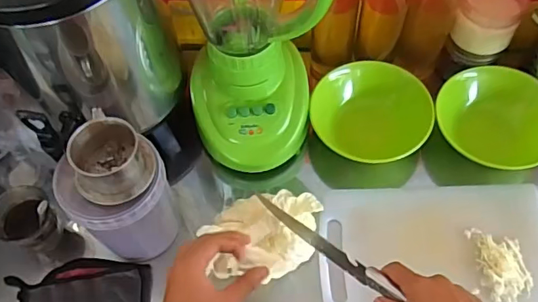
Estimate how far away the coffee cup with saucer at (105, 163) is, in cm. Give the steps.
Opposite edges: (74, 132), (144, 193)
Actual span ≈ 10.4 cm
Span in the image = √((144 - 74)² + (193 - 132)²) = 93 px
Focal length ≈ 500 px
Distance = focal length × actual span / span in the image = 500 × 10.4 / 93 = 55.9 cm
